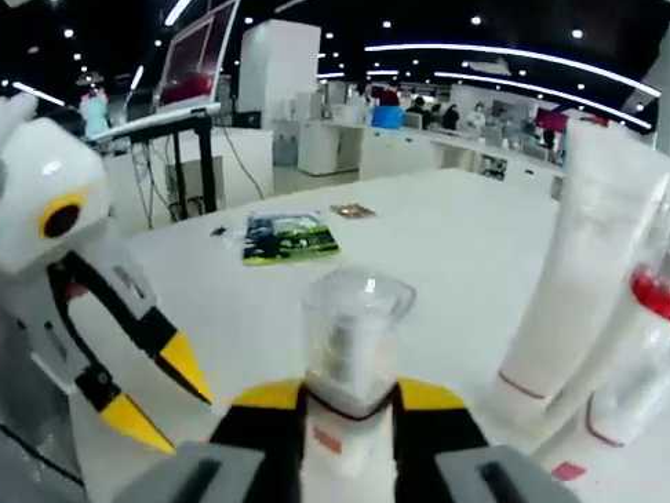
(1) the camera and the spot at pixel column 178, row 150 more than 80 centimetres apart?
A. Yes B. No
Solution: A.
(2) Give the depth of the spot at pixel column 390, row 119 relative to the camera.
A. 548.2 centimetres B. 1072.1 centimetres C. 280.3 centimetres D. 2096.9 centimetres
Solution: C.
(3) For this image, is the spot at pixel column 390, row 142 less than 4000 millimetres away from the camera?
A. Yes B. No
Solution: A.
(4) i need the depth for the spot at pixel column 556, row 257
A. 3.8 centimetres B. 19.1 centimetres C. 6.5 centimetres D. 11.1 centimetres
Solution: D.
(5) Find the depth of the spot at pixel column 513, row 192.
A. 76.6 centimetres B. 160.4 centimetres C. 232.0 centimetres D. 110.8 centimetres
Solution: A.
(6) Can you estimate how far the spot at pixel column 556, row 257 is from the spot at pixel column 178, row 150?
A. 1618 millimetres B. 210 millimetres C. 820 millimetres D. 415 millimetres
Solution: A.
